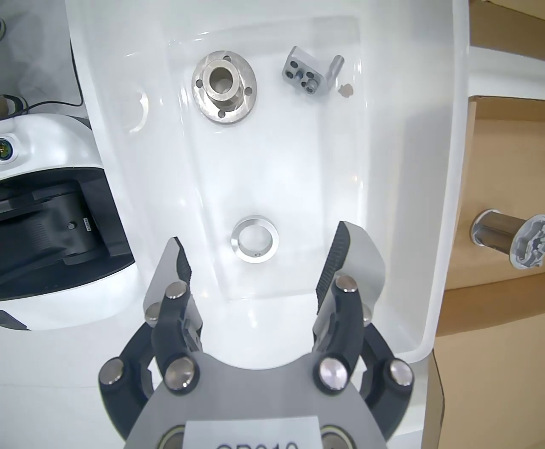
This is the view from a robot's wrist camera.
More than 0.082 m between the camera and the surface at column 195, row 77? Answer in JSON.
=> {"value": true}
